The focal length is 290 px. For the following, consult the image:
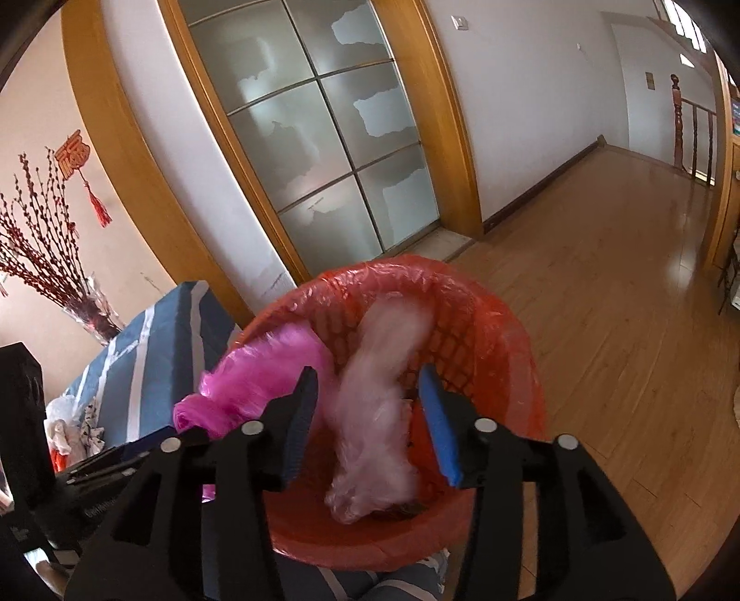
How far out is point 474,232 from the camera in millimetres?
1515

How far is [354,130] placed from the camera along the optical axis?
1.197m

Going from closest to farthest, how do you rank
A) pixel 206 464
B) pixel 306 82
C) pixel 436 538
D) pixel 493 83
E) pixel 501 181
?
pixel 206 464, pixel 436 538, pixel 306 82, pixel 493 83, pixel 501 181

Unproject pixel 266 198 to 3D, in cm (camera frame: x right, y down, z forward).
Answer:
(-33.9, -34.0, 85.8)

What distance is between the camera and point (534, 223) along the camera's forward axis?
148.8 cm

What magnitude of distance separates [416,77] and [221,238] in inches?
46.07

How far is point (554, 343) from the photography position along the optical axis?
0.930m

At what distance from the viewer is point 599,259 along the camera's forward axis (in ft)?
3.651

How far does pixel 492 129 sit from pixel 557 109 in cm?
98.8

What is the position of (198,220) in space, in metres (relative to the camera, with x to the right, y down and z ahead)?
(-0.552, -0.262, 0.782)

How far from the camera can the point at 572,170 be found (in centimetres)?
185.4

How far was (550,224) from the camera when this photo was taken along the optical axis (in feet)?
4.718

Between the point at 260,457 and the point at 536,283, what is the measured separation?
1.377m

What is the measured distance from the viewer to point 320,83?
3.287 feet

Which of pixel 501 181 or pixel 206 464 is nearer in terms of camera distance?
pixel 206 464

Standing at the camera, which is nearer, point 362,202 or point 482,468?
point 482,468

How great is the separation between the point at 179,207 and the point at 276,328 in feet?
2.319
